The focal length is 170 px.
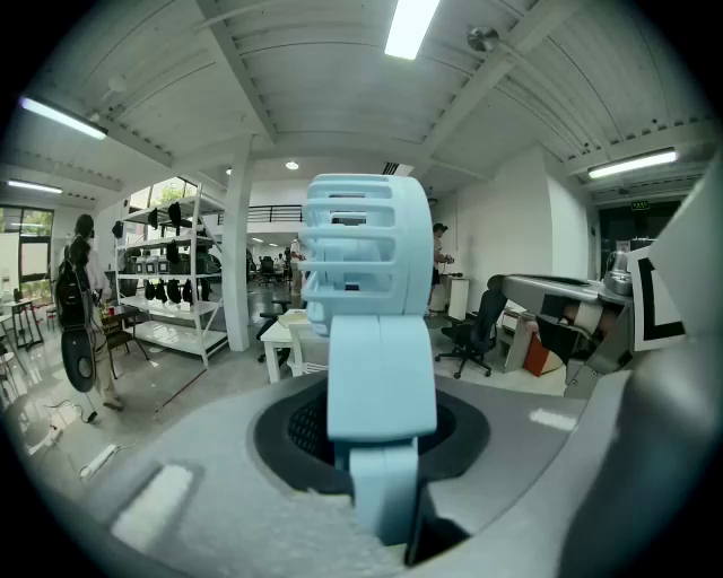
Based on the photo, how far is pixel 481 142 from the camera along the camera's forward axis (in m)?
1.599

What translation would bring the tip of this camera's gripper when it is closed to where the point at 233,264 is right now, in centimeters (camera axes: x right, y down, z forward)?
(-160.8, -27.8, 164.7)

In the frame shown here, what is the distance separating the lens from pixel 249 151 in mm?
1631

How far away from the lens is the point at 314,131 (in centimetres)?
171.7

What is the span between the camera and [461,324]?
5.777ft

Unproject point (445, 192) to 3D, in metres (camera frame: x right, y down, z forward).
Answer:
(1.800, -2.035, 3.332)

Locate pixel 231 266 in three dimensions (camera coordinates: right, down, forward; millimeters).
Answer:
(-1634, -198, 1754)

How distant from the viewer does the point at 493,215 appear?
2.254m

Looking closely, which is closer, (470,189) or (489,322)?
(489,322)

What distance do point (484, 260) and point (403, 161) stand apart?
79.83 inches

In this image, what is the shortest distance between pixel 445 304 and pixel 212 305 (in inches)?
156.91

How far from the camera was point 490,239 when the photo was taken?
92.99 inches

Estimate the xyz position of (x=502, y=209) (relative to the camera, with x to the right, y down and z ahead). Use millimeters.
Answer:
(2097, -1133, 2065)

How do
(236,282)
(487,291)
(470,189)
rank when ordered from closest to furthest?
1. (487,291)
2. (236,282)
3. (470,189)

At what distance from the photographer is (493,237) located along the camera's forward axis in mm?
2305

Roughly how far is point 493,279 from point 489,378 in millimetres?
1121

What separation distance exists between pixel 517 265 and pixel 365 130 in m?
2.724

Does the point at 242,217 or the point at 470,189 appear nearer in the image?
the point at 242,217

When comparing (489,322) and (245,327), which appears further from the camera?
(245,327)

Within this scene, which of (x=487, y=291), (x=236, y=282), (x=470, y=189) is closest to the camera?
(x=487, y=291)

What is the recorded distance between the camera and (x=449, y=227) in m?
3.468

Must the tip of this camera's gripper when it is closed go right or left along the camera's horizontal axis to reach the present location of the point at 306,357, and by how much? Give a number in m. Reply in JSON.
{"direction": "left", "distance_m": 0.331}

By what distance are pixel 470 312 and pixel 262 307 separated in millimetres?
4261

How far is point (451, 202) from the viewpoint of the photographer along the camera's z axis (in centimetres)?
331.2

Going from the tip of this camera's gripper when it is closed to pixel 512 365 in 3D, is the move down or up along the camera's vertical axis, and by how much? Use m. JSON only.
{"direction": "down", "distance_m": 0.935}

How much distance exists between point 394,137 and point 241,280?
2.759 metres

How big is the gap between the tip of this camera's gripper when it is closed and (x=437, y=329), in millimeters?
2712
